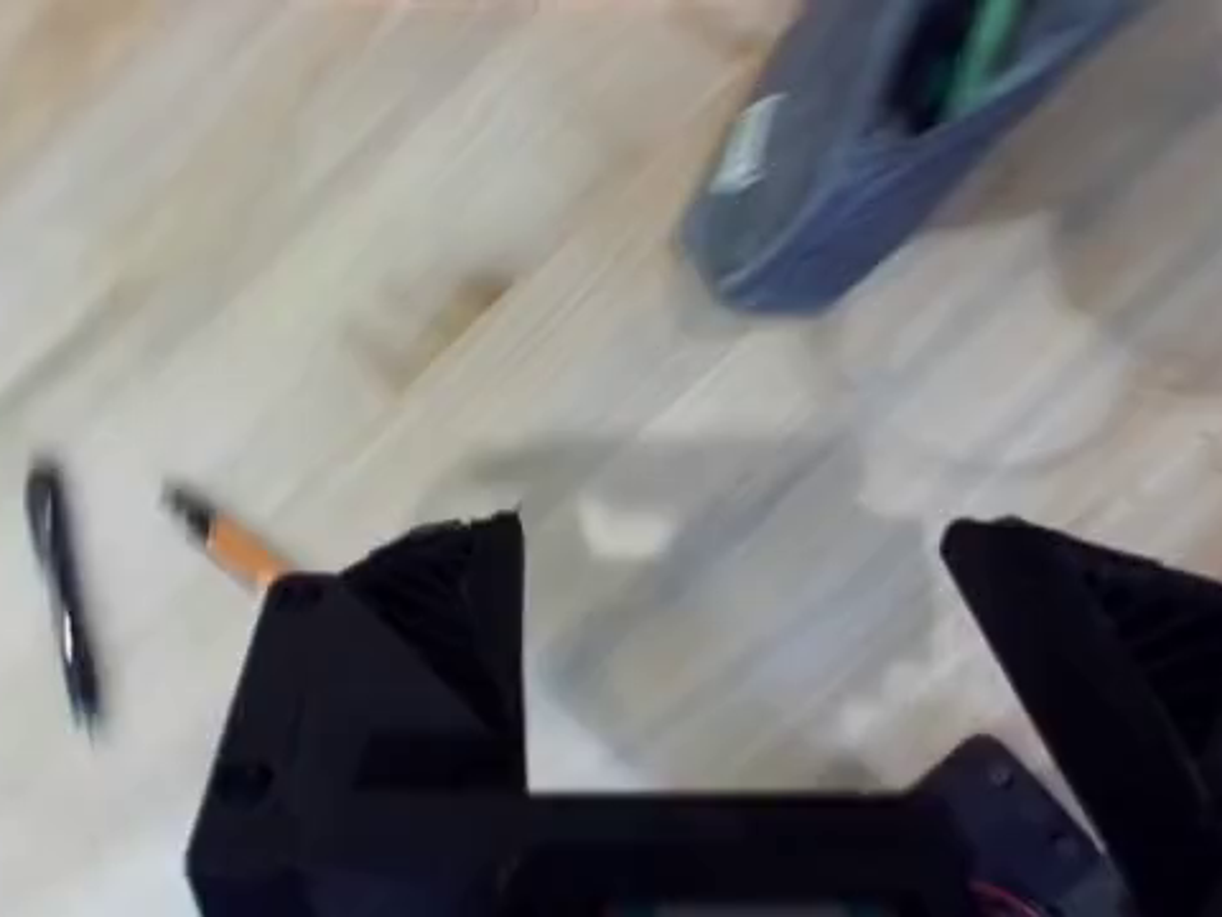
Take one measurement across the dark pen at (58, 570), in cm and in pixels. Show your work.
Actual span ≈ 13.0 cm
Edges: (38, 462), (88, 731)
Span in pixels = √((88 - 38)² + (731 - 462)²) = 274 px
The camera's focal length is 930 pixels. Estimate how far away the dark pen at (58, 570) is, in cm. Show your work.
Distance from the camera = focal length × actual span / span in pixels = 930 × 13.0 / 274 = 44.1 cm
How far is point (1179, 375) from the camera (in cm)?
40.2
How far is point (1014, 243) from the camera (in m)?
0.413
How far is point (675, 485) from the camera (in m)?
0.422
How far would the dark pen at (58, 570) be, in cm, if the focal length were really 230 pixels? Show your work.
Distance from the camera = focal length × actual span / span in pixels = 230 × 13.0 / 274 = 10.9 cm
